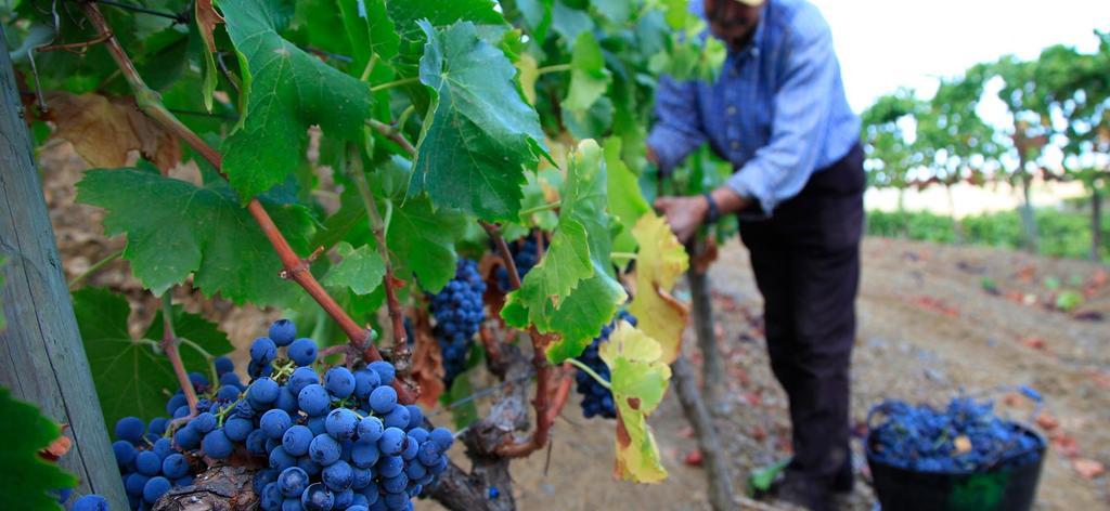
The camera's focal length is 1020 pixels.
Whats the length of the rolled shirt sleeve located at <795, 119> 0.55 m
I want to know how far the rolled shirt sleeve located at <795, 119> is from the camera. 2.77 m
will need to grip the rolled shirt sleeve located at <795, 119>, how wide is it 0.15 m
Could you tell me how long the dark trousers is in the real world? 0.94 m
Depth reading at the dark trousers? 3.11 m
